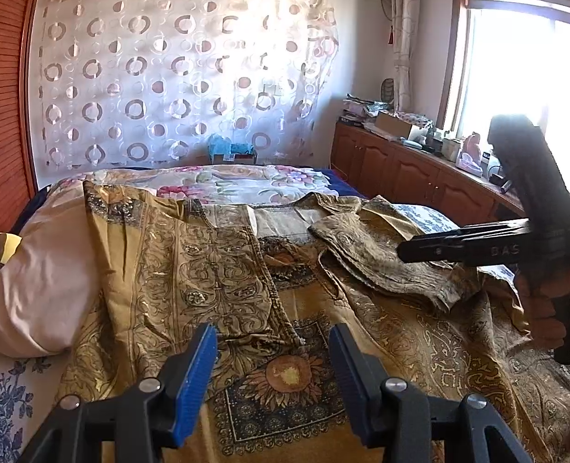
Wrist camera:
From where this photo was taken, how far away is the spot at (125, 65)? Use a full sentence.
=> Seen from the camera, the spot at (125, 65) lies at a depth of 1.44 metres.
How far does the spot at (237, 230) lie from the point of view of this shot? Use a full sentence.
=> Along the camera's viewing axis, the spot at (237, 230) is 0.33 metres out.
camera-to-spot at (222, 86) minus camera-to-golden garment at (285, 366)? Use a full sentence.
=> The spot at (222, 86) is more remote from the camera than the golden garment at (285, 366) by 1.61 metres.
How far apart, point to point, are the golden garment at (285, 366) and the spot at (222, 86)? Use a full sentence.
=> The distance from the golden garment at (285, 366) to the spot at (222, 86) is 2.02 metres.
